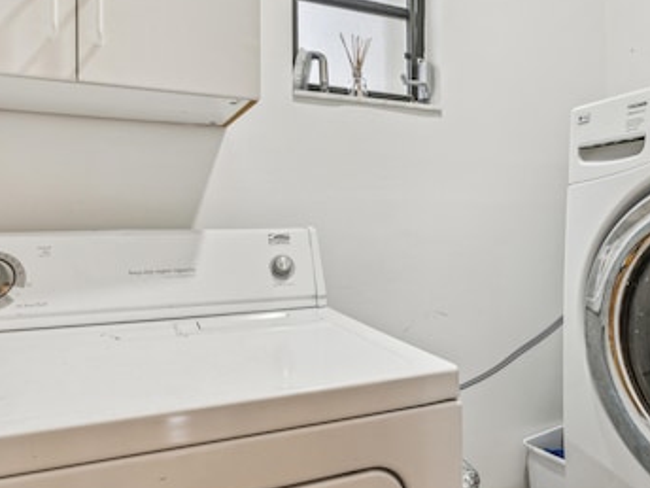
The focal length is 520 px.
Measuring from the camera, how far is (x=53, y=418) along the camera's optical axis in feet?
1.82

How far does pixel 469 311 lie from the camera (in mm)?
1614

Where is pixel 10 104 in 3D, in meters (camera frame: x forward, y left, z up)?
(1.15, 0.64, 0.29)

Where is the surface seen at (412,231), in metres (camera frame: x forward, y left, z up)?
(1.54, -0.27, 0.04)

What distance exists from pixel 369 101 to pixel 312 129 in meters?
0.19

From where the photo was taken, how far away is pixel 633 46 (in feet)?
5.65

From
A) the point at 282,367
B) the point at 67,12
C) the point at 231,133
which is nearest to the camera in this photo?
the point at 282,367

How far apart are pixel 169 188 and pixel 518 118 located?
1119 millimetres

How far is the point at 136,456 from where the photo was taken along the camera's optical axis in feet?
1.83

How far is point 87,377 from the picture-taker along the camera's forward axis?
28.0 inches

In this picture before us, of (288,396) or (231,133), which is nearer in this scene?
(288,396)

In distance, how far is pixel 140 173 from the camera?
1.29 metres

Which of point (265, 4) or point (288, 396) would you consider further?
point (265, 4)

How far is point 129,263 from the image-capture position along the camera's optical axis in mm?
1105

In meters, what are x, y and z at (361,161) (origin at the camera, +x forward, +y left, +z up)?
(1.48, -0.11, 0.24)

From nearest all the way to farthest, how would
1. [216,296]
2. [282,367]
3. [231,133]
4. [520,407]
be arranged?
[282,367] → [216,296] → [231,133] → [520,407]

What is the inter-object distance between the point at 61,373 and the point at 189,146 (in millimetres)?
713

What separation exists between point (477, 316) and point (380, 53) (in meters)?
0.89

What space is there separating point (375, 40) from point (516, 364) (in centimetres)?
114

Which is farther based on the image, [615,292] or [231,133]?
[231,133]

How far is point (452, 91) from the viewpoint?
1580 mm

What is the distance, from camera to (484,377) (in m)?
1.62

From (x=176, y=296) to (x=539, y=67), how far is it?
4.55 ft
